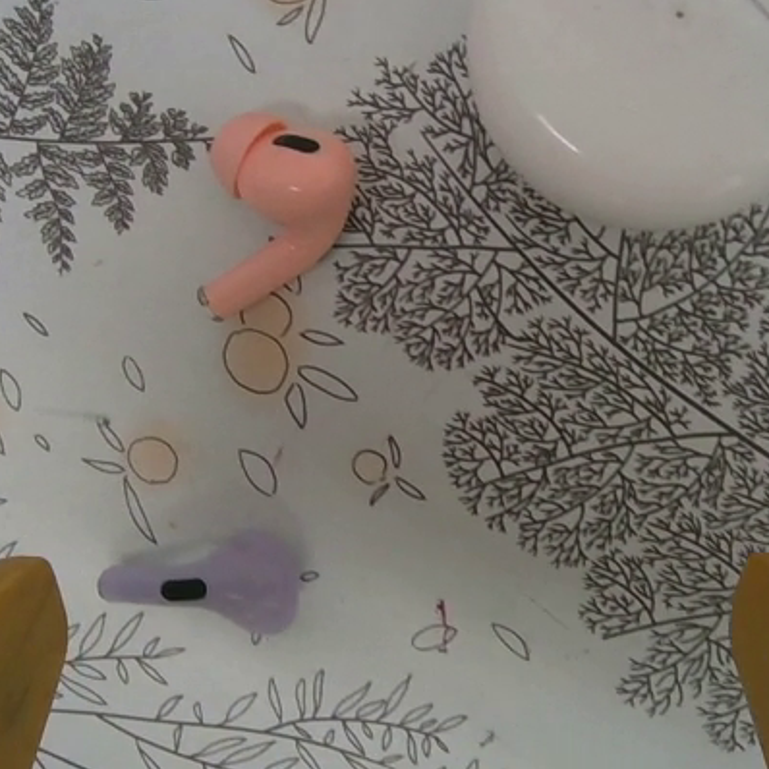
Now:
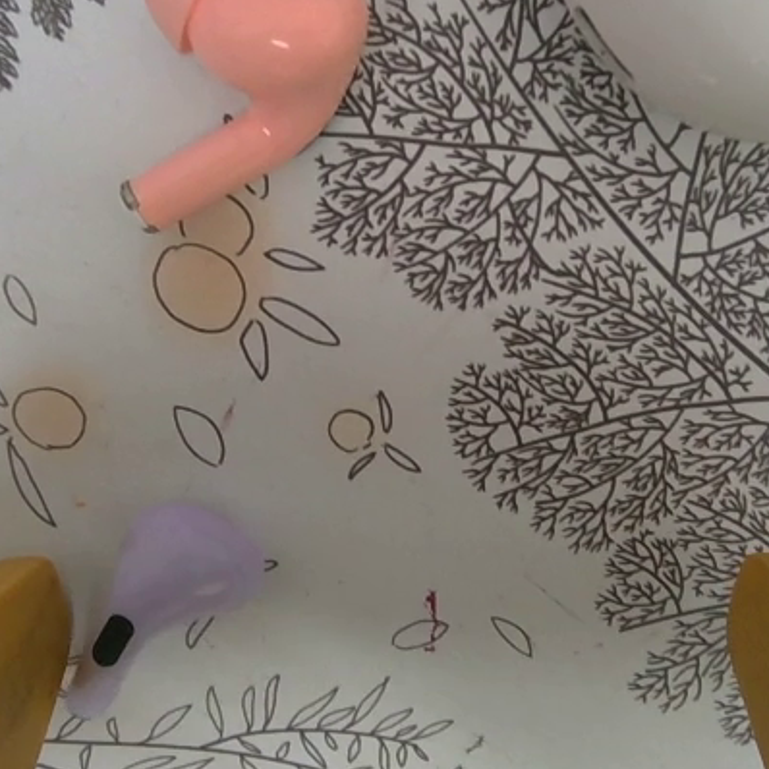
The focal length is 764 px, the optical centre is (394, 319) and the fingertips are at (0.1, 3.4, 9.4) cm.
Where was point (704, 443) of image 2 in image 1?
[656, 473]
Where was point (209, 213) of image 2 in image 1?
[260, 306]
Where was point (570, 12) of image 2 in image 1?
[499, 150]
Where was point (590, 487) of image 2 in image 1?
[563, 512]
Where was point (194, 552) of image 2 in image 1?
[255, 565]
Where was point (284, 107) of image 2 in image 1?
[305, 230]
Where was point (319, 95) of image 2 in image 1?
[327, 220]
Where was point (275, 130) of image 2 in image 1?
[298, 246]
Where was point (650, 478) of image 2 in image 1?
[613, 503]
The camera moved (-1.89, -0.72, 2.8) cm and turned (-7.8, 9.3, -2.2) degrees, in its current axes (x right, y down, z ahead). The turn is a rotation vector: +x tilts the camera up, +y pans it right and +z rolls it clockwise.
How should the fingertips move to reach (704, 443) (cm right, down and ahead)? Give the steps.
Same point in image 1: (656, 473)
Lens distortion: small
Without the rotation = (656, 473) rotated by (7.8, -9.3, 2.2) degrees = (516, 370)
Parallax in x = 516 - 704 = -188 px
Pixels from centre = 516 - 394 = 122 px
Depth = (focal length * move right - pixels from centre * move ahead) / parallax = (764 * (-1.89) - 122 * 2.8) / (-188) = (-1443.96 - 341.6) / (-188) = -1785.56 / (-188) = 9.5 cm
Right of the camera = (x - centre x) * depth / focal length = (704 - 394) * 9.5 / 764 = 3.9 cm
Down from the camera = (y - centre y) * depth / focal length = (443 - 319) * 9.5 / 764 = 1.5 cm
Offset = (right, down, depth) - fingertips = (3.9, 1.5, 9.5) - (0.1, 3.4, 9.4) = (3.8, -1.9, 0.1) cm
Between the fingers? maybe
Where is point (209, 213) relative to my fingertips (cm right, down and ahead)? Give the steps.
Same point in image 1: (260, 306)
Lens distortion: small
Without the rotation = (260, 306) rotated by (7.8, -9.3, 2.2) degrees = (127, 190)
Parallax in x = 127 - 209 = -82 px
Pixels from centre = 127 - 394 = -267 px
Depth = (focal length * move right - pixels from centre * move ahead) / parallax = (764 * (-1.89) - (-267) * 2.8) / (-82) = (-1443.96 - (-747.6)) / (-82) = -696.36 / (-82) = 8.5 cm
Right of the camera = (x - centre x) * depth / focal length = (209 - 394) * 8.5 / 764 = -2.1 cm
Down from the camera = (y - centre y) * depth / focal length = (213 - 319) * 8.5 / 764 = -1.2 cm
Offset = (right, down, depth) - fingertips = (-2.1, -1.2, 8.5) - (0.1, 3.4, 9.4) = (-2.2, -4.6, -0.9) cm
Between the fingers? no
